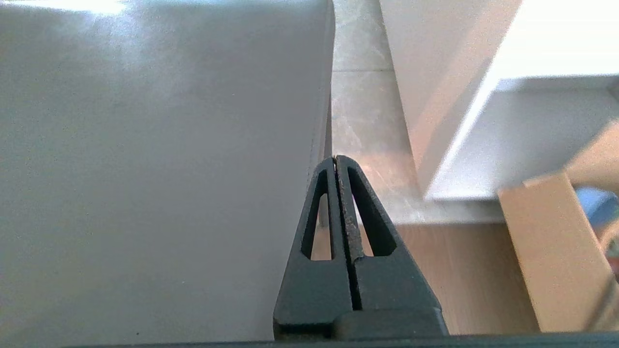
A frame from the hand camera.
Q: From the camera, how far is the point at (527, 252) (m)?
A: The camera is 0.572 metres from the point at (527, 252).
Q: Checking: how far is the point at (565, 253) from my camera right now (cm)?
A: 52.5 centimetres.
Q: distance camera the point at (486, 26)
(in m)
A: Looks like 0.442 metres.
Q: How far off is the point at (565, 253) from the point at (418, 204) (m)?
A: The distance is about 0.328 metres.
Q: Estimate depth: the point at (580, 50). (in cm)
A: Estimated at 40.5 centimetres.
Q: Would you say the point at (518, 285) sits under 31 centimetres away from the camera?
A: No
